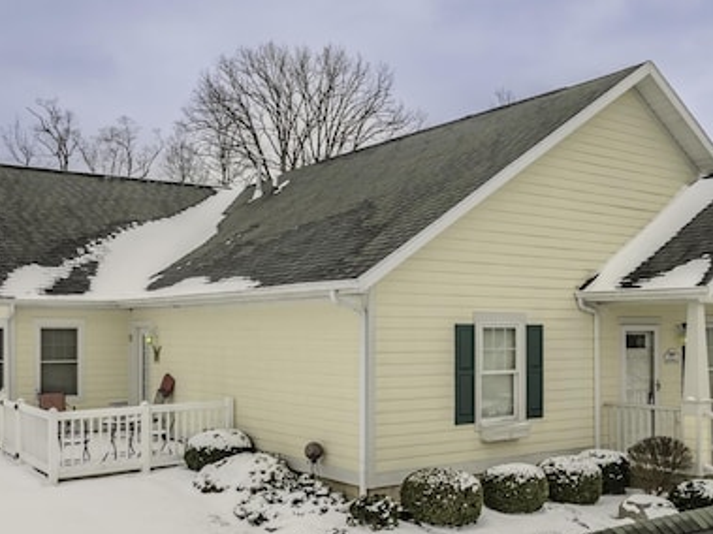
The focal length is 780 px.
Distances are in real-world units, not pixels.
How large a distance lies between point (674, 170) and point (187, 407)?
9834 mm

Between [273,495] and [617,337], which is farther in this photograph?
[617,337]

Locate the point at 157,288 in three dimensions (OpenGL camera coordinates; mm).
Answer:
(-3989, -462, -16405)

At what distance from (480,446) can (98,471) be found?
6043 mm

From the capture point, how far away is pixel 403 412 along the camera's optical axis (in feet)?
36.5

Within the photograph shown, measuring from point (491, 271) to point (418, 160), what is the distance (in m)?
3.95

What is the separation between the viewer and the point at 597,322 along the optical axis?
1306 cm

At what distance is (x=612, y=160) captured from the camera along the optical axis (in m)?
13.6

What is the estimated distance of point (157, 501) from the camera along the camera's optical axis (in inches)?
439

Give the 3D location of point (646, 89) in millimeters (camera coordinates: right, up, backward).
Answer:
(5204, 3197, -13804)

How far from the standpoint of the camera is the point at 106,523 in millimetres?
10198

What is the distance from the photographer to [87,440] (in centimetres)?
1274

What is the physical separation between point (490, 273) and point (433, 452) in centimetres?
289

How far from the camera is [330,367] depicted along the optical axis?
1151 centimetres

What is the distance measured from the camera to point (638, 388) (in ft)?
44.0

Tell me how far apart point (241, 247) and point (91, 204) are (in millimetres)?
6658

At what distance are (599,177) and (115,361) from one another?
36.5 feet

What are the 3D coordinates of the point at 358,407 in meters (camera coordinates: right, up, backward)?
(0.03, -1.96, -10.92)

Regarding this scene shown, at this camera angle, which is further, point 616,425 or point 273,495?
point 616,425

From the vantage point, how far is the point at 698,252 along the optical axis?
39.0ft
